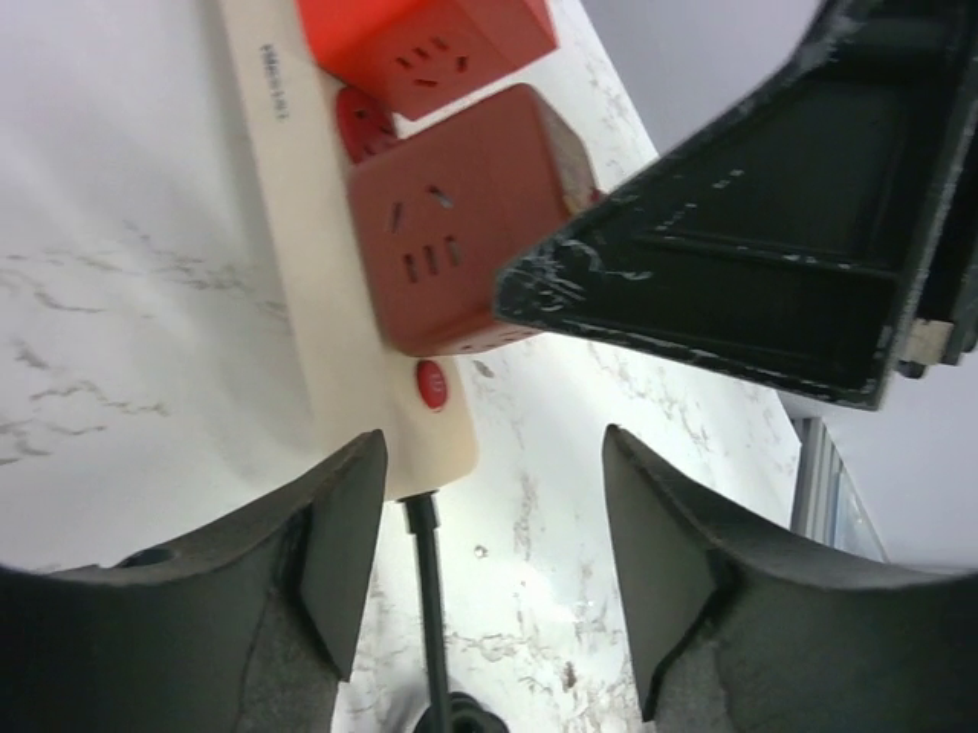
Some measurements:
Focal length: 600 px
Q1. Does the red button near 433,385 lie on the left-hand or right-hand side of the gripper?
A1. left

